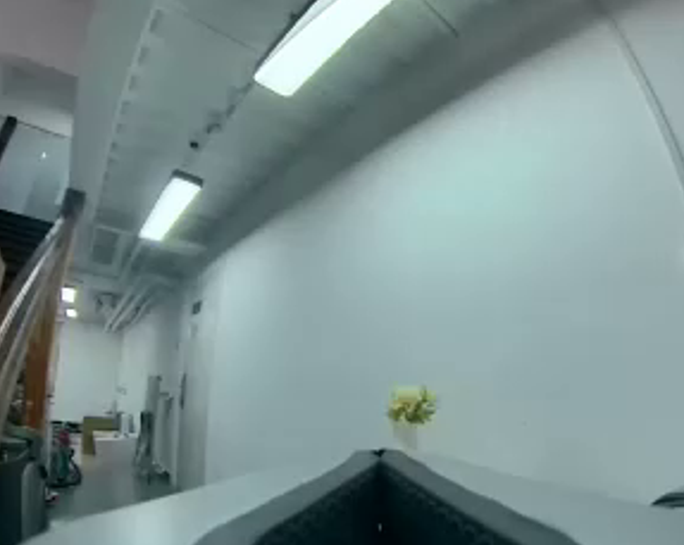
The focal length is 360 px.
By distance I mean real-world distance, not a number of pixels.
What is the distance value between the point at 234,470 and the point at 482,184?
2289 millimetres

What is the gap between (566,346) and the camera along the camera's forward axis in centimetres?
81.6

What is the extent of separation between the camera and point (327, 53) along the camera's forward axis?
121.3cm

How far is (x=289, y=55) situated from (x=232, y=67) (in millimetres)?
681

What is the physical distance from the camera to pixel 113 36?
1.258 meters

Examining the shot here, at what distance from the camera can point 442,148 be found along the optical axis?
134.6 centimetres

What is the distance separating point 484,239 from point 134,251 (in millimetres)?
3764

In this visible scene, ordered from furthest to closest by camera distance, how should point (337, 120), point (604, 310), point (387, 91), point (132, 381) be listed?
1. point (132, 381)
2. point (337, 120)
3. point (387, 91)
4. point (604, 310)

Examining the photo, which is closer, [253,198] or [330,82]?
[330,82]

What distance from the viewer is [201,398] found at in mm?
3016

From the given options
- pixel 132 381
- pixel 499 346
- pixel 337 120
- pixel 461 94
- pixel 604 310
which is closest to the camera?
pixel 604 310

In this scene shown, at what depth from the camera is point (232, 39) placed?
1.555 metres

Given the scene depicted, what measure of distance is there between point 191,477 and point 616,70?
3898mm

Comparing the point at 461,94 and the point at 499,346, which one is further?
the point at 461,94

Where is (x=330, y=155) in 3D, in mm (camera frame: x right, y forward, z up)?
(-76, 2058, 686)

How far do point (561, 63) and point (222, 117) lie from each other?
183.6cm

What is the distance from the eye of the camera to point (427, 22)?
4.625 ft

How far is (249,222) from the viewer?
2.914m

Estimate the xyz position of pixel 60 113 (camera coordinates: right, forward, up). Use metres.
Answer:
(-2.341, 2.471, 1.318)

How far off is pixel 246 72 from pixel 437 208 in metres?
1.278

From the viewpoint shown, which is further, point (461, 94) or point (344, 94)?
point (344, 94)

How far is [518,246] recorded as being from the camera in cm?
99.5

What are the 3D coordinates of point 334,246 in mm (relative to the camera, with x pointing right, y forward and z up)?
(-37, 1793, 132)
